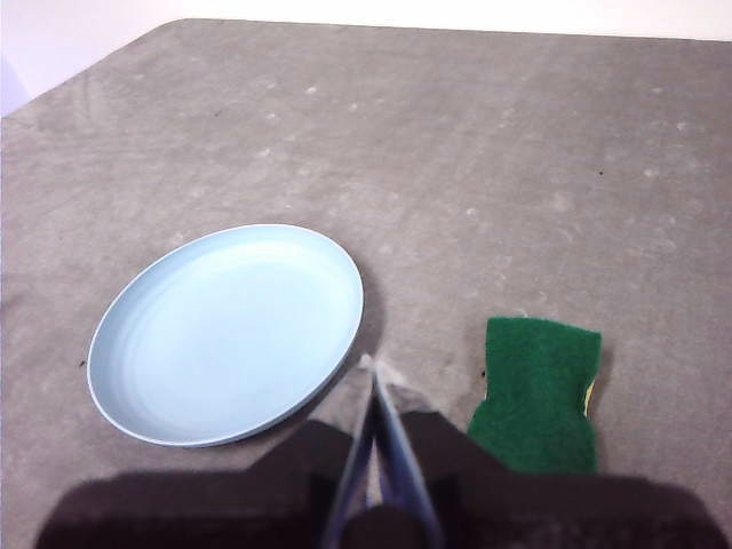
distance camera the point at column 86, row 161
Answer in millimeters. It's 622mm away.
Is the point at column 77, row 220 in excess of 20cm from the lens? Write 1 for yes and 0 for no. 1
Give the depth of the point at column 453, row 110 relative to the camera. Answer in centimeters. Depth: 57.9cm.
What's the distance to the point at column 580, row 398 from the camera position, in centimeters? That's 29.4cm.
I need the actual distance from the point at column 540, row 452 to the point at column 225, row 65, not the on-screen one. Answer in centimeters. 70.5cm
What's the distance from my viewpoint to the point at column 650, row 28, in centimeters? Roughly 62.3cm.
